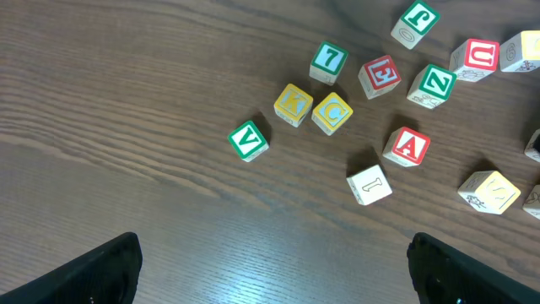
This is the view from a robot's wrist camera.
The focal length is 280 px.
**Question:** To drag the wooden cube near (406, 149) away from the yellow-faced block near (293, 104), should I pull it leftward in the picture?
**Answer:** No

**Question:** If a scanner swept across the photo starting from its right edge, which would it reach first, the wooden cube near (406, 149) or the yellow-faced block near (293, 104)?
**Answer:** The wooden cube

